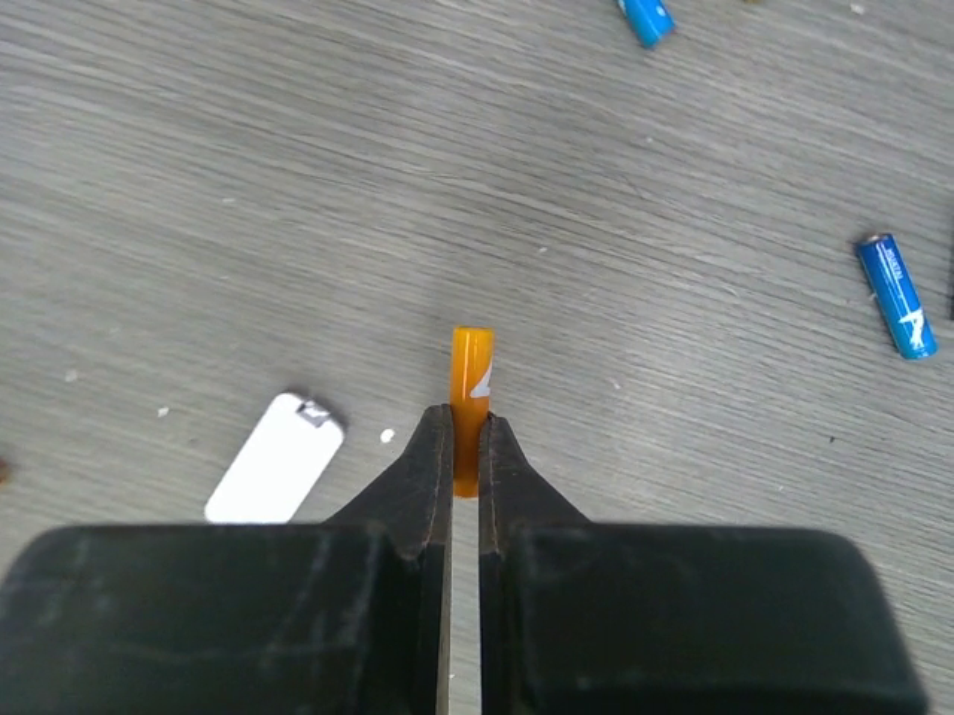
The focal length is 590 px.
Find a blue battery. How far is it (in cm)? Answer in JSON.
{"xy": [880, 253], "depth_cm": 18.5}
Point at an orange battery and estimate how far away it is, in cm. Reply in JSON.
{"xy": [471, 350], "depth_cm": 14.0}
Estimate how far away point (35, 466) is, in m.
0.210
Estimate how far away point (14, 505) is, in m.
0.213
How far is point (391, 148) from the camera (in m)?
0.191
